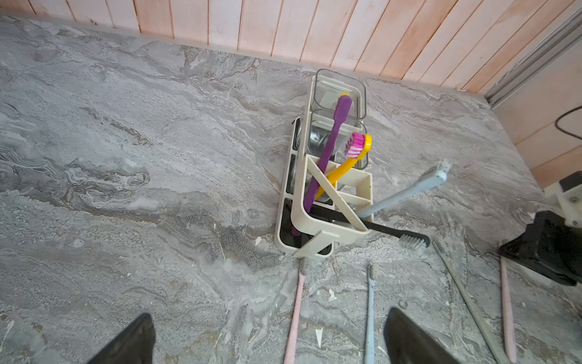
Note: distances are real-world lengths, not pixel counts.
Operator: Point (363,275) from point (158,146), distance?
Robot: 34.7 cm or so.
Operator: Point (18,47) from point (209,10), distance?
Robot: 32.2 cm or so.
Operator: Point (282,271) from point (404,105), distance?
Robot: 44.7 cm or so.
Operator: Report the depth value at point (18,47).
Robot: It's roughly 35.3 cm from the lens.
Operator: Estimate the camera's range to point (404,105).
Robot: 55.9 cm or so.
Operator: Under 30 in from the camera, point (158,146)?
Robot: Yes.
